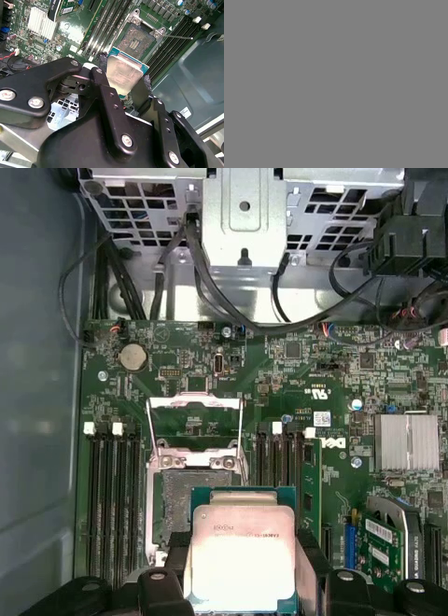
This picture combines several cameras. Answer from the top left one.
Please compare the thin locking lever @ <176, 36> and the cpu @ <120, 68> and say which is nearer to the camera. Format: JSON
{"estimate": "cpu"}
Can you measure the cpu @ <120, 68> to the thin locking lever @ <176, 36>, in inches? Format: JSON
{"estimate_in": 6.1}
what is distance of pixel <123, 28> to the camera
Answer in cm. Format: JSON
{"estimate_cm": 24.1}
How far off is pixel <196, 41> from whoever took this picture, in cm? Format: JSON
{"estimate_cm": 24.9}
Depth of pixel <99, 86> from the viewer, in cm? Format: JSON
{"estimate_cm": 8.9}
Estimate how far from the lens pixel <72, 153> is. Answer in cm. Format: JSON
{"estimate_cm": 5.3}
